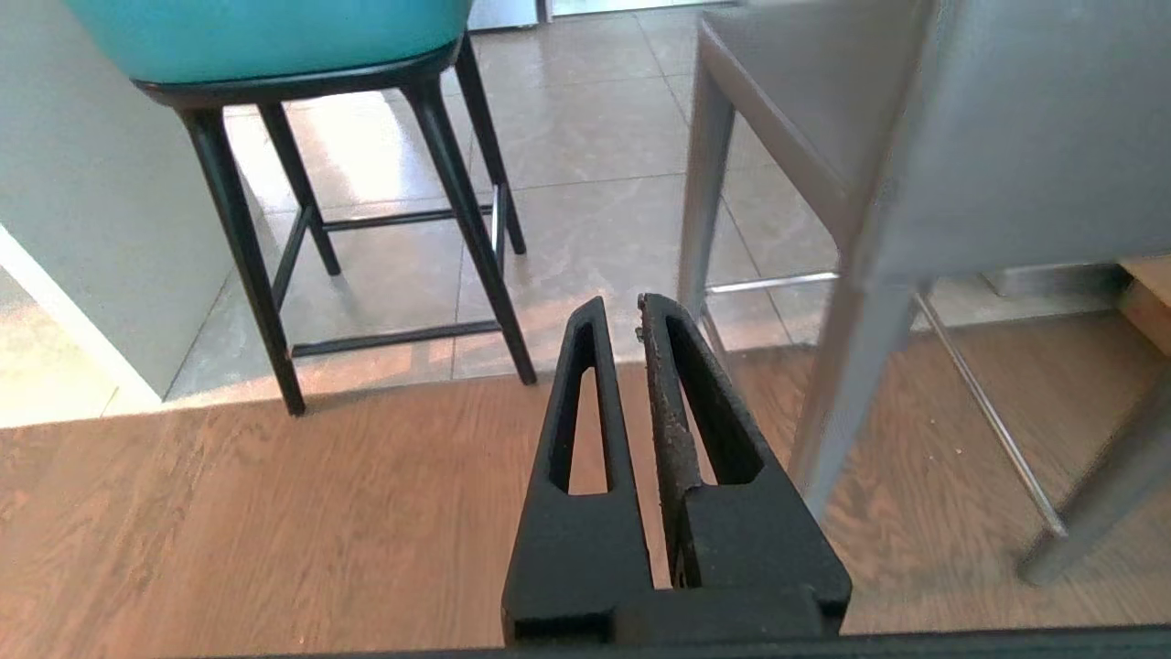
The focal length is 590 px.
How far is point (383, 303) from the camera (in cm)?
117.7
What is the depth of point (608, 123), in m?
1.669
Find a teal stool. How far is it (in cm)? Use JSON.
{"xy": [213, 53], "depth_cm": 57.8}
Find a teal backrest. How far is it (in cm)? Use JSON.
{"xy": [172, 39], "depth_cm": 56.4}
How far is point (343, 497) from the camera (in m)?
0.877
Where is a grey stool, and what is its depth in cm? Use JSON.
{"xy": [961, 120], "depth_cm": 28.9}
